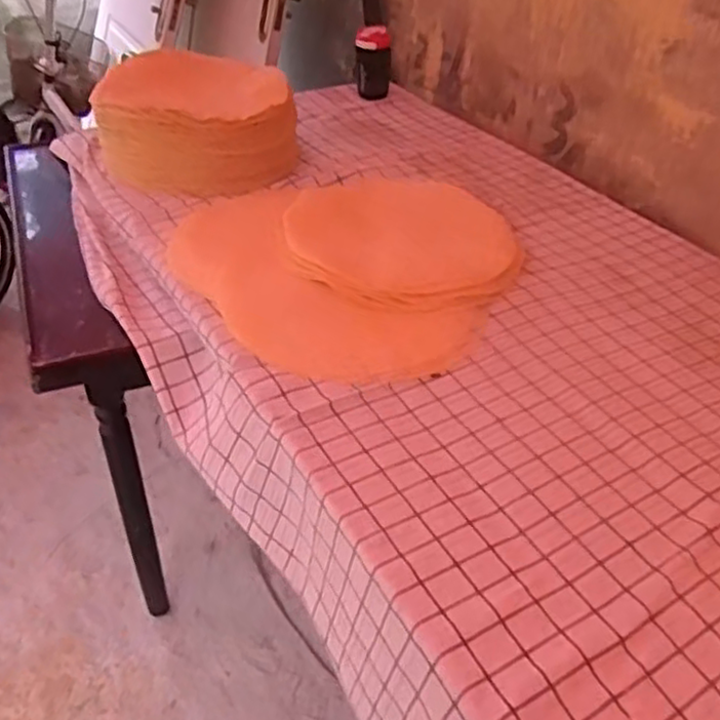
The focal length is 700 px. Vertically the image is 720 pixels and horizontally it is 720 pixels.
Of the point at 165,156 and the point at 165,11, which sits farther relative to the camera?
the point at 165,11

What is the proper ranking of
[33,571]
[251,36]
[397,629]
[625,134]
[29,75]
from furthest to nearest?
[29,75], [251,36], [33,571], [625,134], [397,629]

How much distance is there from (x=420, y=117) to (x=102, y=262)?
2.653ft

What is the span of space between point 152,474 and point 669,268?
127.2cm

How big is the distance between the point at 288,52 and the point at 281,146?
1.12 m

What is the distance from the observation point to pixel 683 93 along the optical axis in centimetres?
121.7

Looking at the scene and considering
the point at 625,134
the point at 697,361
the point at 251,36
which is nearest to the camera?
the point at 697,361

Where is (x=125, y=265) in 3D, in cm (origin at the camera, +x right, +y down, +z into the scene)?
(-37.3, -15.1, 111.5)

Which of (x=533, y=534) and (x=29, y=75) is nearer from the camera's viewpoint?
(x=533, y=534)

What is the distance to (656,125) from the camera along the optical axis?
4.215 ft

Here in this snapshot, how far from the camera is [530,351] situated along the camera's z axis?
3.062 ft

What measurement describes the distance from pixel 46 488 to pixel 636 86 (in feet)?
5.18

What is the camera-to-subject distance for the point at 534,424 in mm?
828

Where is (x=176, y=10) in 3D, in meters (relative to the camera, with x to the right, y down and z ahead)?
(-0.515, -0.982, 1.971)

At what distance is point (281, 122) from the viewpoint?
1.27m

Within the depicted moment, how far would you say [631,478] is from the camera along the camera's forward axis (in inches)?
30.18

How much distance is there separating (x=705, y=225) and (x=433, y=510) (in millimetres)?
868

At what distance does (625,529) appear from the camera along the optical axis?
0.71m

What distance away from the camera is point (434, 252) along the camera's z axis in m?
1.04

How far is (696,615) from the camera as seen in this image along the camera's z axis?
0.64m

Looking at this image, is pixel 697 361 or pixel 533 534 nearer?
pixel 533 534

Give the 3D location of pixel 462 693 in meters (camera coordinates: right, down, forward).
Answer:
(0.084, 0.275, 0.578)

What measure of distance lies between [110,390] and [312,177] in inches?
20.98
